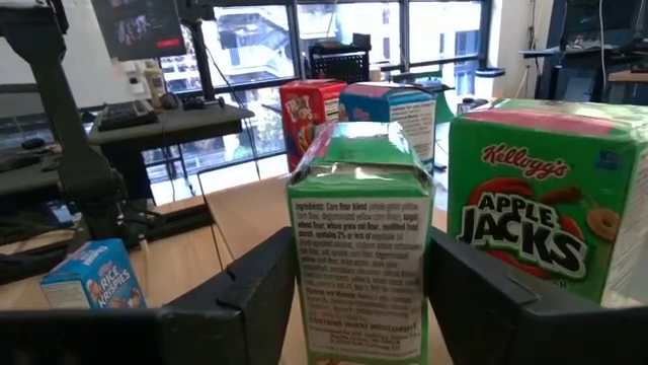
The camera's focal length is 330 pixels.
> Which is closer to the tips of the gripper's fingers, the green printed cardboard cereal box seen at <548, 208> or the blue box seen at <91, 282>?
green printed cardboard cereal box
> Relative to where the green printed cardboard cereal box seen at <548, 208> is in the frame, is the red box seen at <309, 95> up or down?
up
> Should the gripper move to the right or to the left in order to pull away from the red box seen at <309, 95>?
right
